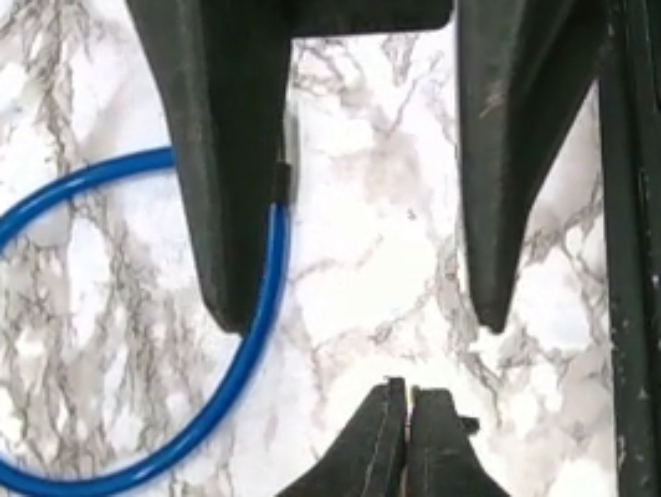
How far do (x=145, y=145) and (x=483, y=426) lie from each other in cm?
25.5

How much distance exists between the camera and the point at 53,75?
0.612m

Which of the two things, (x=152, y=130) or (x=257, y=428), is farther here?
(x=152, y=130)

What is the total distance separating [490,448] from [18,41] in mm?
376

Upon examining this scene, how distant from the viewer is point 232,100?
18.4cm

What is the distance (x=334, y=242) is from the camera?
551 mm

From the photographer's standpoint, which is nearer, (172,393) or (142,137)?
(172,393)

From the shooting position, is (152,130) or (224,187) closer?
(224,187)

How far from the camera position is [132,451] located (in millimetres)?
536

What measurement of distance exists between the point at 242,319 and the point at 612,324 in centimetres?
37.2

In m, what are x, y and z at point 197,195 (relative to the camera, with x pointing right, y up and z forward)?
(-0.023, 0.009, 0.176)

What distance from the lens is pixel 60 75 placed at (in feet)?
2.004

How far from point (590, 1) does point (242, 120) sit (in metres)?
0.074

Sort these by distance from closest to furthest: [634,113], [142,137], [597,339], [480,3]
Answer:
[480,3], [597,339], [634,113], [142,137]

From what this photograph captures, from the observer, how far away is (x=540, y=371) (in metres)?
0.510

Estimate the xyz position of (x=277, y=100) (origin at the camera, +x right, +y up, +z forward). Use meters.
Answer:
(-0.011, 0.031, 0.208)

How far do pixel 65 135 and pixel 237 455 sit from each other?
21.8 centimetres

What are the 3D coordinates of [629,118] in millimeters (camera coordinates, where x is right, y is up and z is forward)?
(171, 75, 544)

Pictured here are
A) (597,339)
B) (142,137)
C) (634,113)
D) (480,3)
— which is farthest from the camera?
(142,137)

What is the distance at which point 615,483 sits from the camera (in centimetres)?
48.7

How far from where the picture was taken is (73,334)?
1.842 ft

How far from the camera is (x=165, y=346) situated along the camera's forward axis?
1.805ft

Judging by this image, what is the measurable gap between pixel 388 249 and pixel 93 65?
215mm
